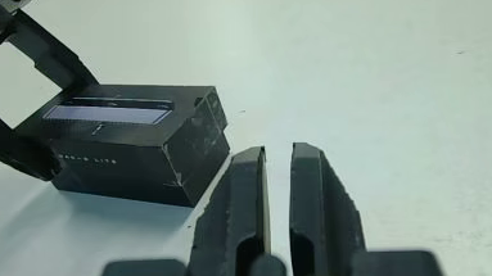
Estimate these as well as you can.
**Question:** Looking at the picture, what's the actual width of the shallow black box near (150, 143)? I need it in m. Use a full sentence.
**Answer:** Side to side, the width of the shallow black box near (150, 143) is about 0.066 m.

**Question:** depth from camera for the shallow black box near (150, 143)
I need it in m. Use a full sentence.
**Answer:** From the viewpoint of this photo, the shallow black box near (150, 143) is 0.187 m away.

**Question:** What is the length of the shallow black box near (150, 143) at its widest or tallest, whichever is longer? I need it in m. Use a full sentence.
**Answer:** The object referred to as the shallow black box near (150, 143) is roughly 0.103 m long.

